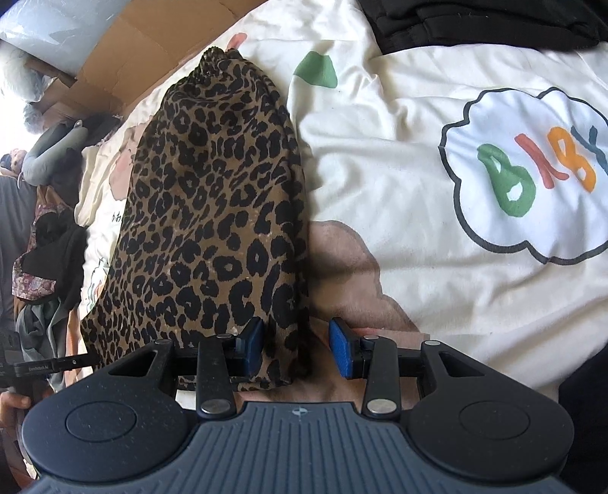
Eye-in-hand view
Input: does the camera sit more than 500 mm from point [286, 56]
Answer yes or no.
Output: No
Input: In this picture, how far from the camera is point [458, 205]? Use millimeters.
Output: 144 mm
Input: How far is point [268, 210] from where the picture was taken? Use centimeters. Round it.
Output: 19 cm
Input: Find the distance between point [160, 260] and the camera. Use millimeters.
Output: 267 mm
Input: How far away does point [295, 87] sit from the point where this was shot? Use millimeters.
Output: 226 mm
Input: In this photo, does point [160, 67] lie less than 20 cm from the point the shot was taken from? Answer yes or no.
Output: No
